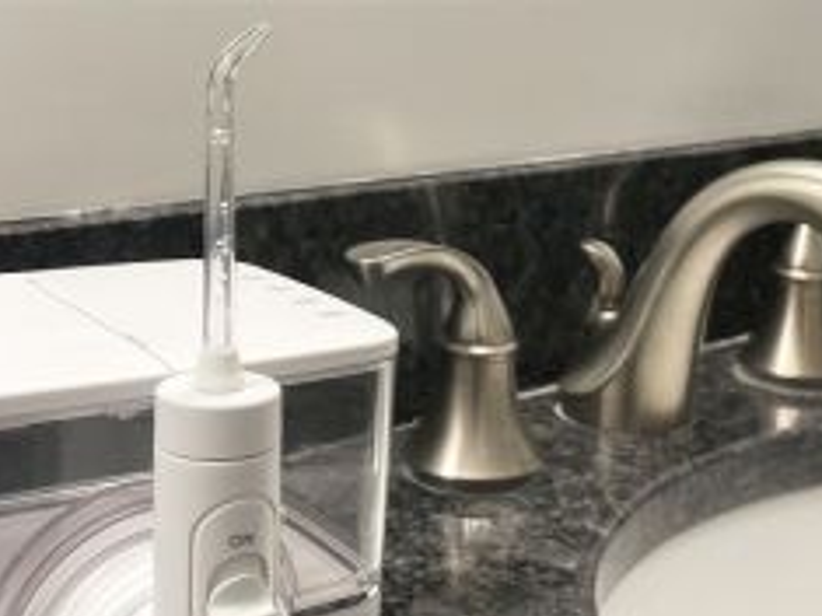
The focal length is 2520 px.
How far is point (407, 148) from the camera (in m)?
0.850
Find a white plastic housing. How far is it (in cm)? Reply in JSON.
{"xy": [26, 544], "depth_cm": 57.3}
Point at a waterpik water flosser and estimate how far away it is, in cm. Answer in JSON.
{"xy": [222, 558], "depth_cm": 52.4}
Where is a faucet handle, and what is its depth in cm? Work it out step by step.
Pixel: (473, 376)
Opposite edges: (428, 243), (494, 488)
Size in the image = √((494 − 428)² + (488 − 243)²) = 254 px
Physical size ≈ 8.3 cm
Distance from the camera = focal length × physical size ÷ size in the image = 2520 × 8.3 ÷ 254 = 82.3 cm
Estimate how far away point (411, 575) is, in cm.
74.5
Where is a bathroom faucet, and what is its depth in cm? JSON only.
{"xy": [694, 267], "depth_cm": 87.2}
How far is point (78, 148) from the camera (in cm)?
74.7
